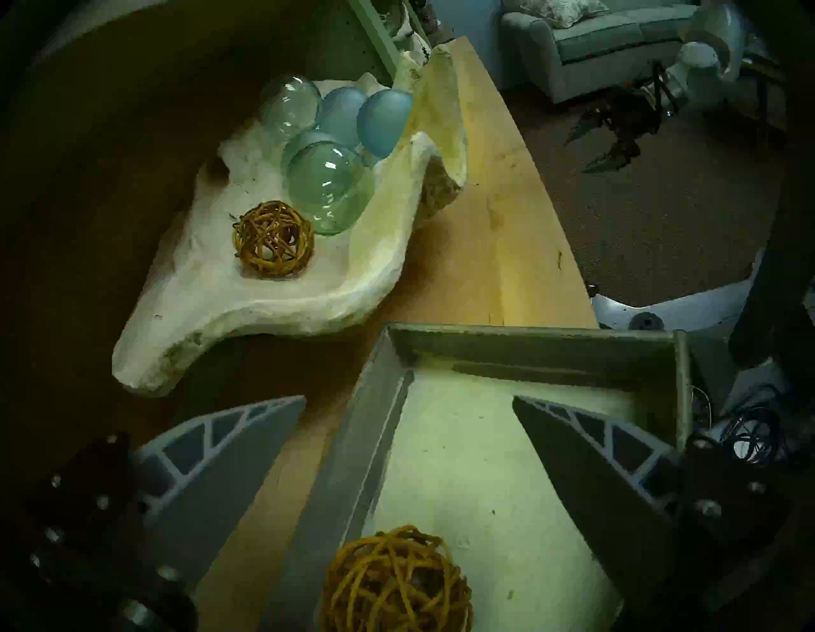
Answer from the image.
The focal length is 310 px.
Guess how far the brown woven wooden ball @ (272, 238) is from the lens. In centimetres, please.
approx. 29 centimetres
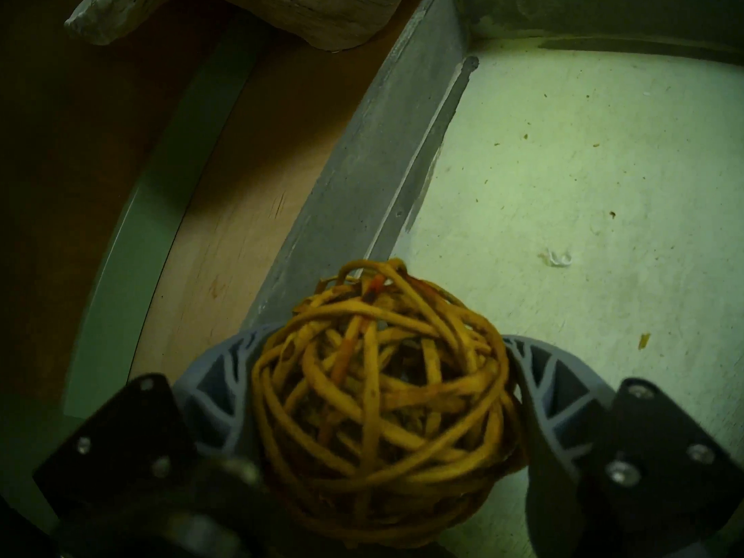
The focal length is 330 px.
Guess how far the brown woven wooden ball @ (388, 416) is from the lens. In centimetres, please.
approx. 7 centimetres
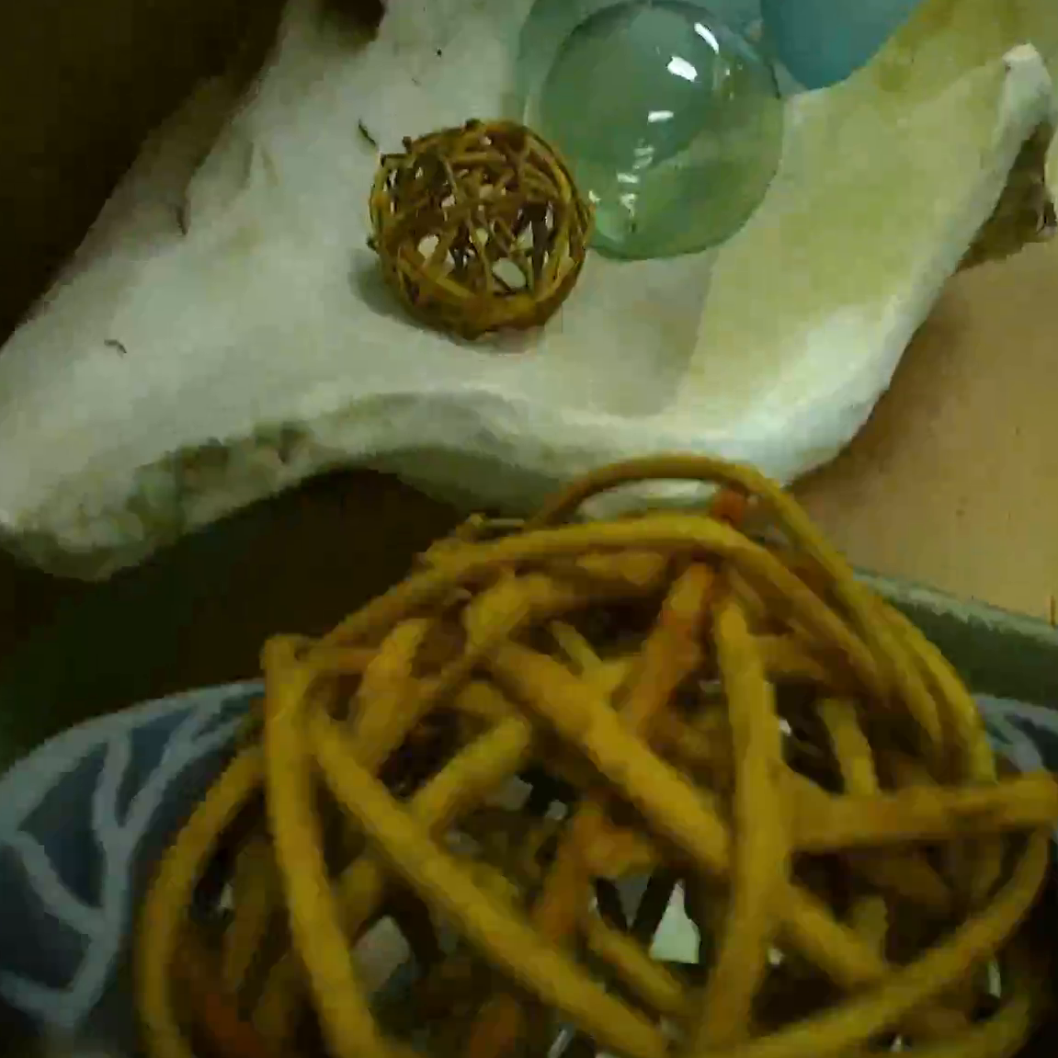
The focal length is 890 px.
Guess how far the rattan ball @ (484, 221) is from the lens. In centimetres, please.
approx. 30 centimetres
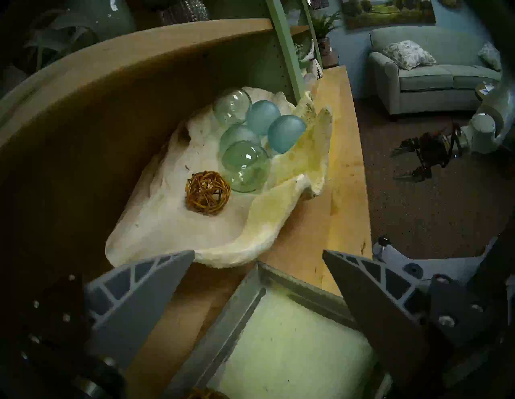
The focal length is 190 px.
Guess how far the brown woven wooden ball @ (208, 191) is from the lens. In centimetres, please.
approx. 33 centimetres
